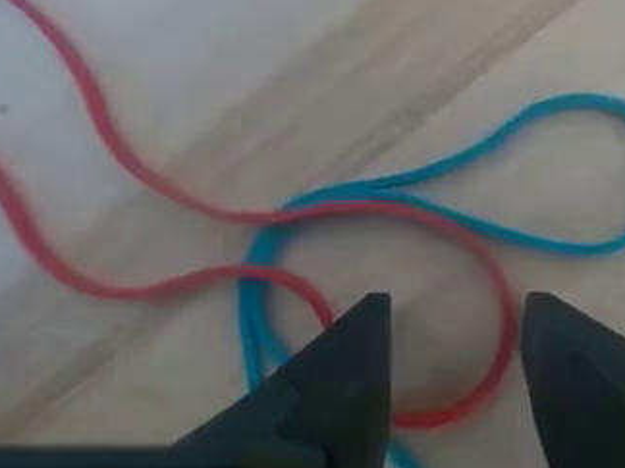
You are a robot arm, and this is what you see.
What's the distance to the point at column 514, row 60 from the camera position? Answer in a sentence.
Along the camera's viewing axis, the point at column 514, row 60 is 4.0 inches out.
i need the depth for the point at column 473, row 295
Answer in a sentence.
Along the camera's viewing axis, the point at column 473, row 295 is 4.0 inches out.
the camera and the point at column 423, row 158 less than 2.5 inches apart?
no
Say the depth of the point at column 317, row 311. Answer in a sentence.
Relative to the camera, the point at column 317, row 311 sits at a depth of 4.2 inches.
